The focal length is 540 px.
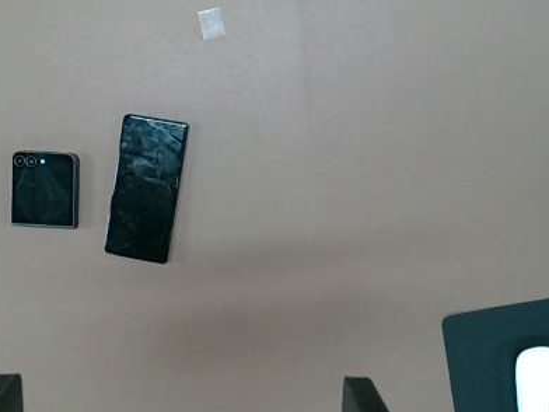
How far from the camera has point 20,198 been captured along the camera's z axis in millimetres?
574

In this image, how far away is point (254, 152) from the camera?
1.940ft

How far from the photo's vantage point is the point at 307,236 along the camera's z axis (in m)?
0.608

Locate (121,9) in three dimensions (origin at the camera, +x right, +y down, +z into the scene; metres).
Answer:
(-0.165, -0.212, 0.561)

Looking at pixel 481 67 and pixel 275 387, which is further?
pixel 275 387

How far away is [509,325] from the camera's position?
2.073 feet

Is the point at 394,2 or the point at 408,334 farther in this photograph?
the point at 408,334

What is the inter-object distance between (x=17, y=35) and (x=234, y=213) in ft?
1.011

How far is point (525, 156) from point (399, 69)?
164 mm

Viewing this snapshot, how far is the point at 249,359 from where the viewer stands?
62.6 cm

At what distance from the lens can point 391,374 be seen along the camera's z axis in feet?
2.086

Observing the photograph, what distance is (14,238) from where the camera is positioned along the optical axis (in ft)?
1.949

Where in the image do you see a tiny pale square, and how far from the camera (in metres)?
[210, 23], 0.568 metres

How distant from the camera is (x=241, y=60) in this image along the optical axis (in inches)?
22.65

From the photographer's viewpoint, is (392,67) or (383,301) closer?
(392,67)

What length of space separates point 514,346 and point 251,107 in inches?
15.52

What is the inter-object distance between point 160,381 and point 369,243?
28.6 centimetres

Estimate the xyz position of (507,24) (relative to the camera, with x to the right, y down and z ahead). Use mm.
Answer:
(241, -190, 582)
